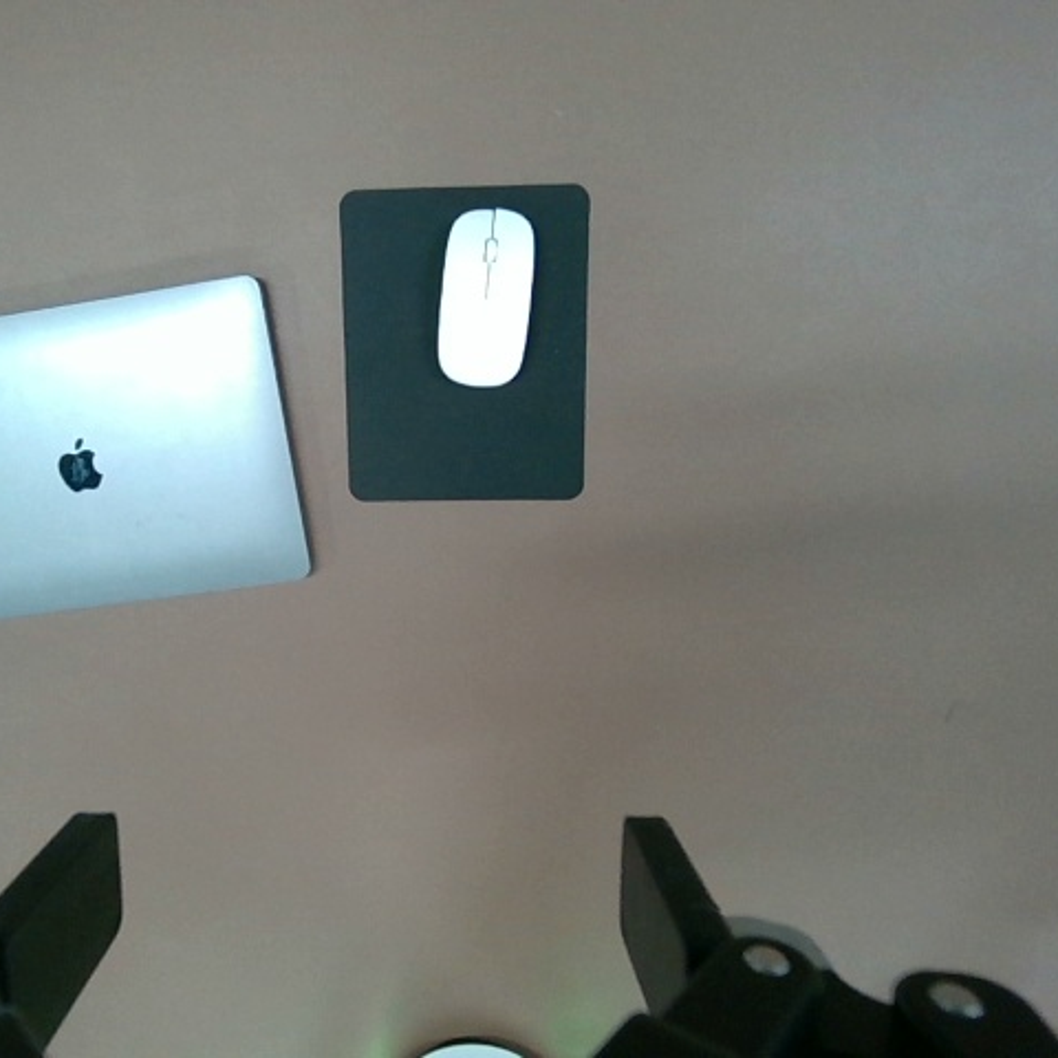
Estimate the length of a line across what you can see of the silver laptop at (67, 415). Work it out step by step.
True size: about 21.1 cm
Edge pixels: (50, 310), (100, 606)
Size in pixels = sqrt((100 - 50)^2 + (606 - 310)^2) = 300 px
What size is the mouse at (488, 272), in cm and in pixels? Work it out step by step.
True size: about 11.4 cm
Edge pixels: (476, 387), (495, 207)
Size in pixels = sqrt((495 - 476)^2 + (387 - 207)^2) = 181 px
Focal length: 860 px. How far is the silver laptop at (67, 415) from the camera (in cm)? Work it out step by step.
Distance = focal length * true size / size in pixels = 860 * 21.1 / 300 = 60.5 cm
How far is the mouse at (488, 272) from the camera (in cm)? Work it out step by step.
Distance = focal length * true size / size in pixels = 860 * 11.4 / 181 = 54.2 cm
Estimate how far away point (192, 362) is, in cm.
58.2
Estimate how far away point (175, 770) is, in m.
0.659
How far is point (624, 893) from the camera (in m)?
0.152
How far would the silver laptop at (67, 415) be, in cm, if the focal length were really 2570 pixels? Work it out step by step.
Distance = focal length * true size / size in pixels = 2570 * 21.1 / 300 = 180.8 cm
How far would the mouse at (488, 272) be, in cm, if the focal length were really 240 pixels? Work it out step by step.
Distance = focal length * true size / size in pixels = 240 * 11.4 / 181 = 15.1 cm
